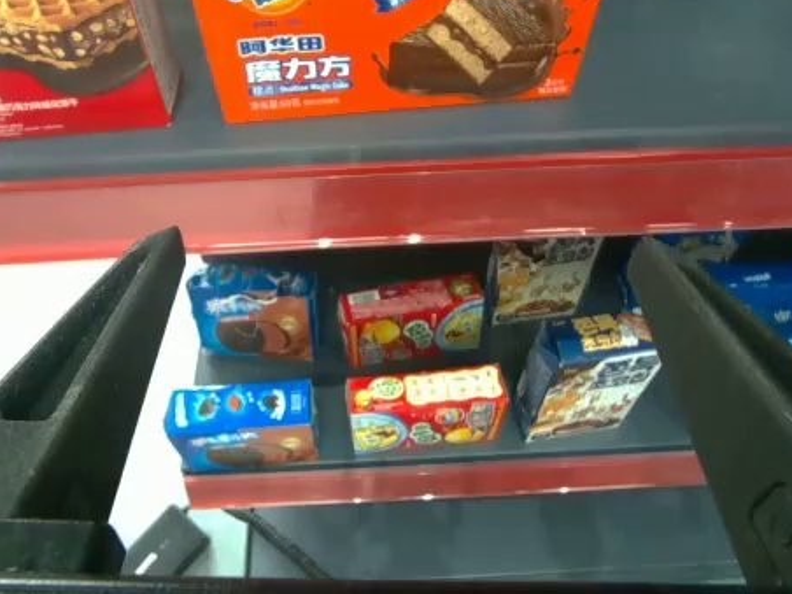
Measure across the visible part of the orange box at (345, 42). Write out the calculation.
True size ≈ 16.9 cm
Endpoints: (205, 42), (586, 42)
Size in the image = 586 − 205 = 381 px
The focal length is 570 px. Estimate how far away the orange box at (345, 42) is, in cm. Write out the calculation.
Depth = focal length × true size ÷ size in the image = 570 × 16.9 ÷ 381 = 25.3 cm
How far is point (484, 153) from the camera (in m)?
0.262
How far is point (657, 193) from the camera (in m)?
0.274
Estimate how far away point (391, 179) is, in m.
0.261
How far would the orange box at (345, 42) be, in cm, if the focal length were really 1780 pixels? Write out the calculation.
Depth = focal length × true size ÷ size in the image = 1780 × 16.9 ÷ 381 = 79.0 cm
